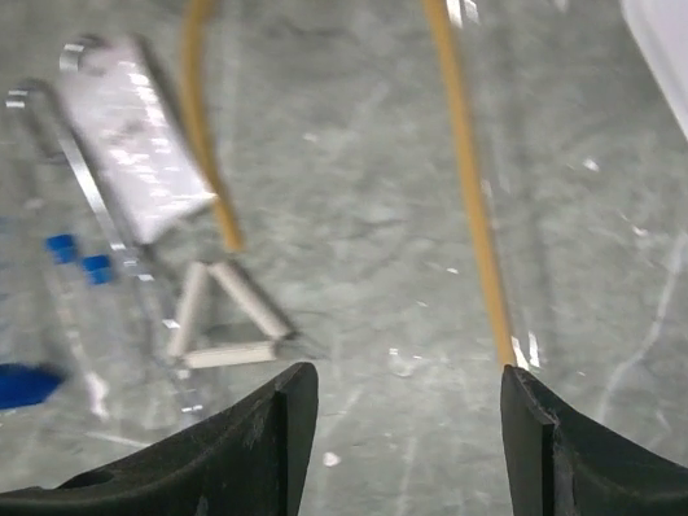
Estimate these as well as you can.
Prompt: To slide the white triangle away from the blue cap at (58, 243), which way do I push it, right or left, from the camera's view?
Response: right

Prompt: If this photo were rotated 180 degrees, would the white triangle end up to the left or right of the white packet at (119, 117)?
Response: left

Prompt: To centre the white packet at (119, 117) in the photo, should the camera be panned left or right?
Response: left

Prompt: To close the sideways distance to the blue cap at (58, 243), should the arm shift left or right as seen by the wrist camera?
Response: left

